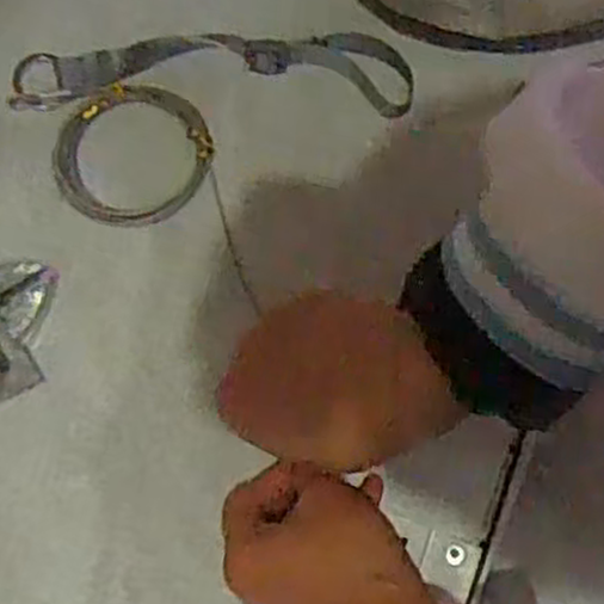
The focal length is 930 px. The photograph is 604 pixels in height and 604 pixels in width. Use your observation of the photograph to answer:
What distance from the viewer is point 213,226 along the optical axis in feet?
1.654

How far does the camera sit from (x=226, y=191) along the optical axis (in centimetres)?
50.6

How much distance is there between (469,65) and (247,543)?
0.939 feet

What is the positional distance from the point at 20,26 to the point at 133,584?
31.7cm

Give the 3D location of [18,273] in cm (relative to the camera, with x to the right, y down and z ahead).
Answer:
(-14.9, -1.5, 49.6)

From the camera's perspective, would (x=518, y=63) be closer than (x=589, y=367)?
No

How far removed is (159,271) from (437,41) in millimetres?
203

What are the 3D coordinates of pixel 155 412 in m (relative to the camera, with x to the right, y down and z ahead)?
(-0.075, 0.056, 0.489)

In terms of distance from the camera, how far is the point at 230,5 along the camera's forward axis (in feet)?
1.756

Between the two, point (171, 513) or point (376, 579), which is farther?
point (171, 513)

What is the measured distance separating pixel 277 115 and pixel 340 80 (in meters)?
0.041

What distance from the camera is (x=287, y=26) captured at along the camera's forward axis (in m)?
0.525

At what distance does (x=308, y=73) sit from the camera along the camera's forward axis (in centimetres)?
51.3

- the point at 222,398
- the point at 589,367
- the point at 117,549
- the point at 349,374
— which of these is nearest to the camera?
the point at 589,367

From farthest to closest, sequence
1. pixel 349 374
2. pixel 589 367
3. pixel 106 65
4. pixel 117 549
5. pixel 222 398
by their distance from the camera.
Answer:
pixel 106 65 > pixel 117 549 > pixel 222 398 > pixel 349 374 > pixel 589 367

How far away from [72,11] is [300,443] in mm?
314

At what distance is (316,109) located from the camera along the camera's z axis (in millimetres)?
515

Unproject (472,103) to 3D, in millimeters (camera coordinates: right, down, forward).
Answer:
(96, -112, 513)

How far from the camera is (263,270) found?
1.634 feet

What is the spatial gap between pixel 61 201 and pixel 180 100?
0.281 ft

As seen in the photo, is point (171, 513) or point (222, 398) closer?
point (222, 398)

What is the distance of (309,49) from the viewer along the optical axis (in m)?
0.507

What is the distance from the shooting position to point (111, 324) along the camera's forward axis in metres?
0.496
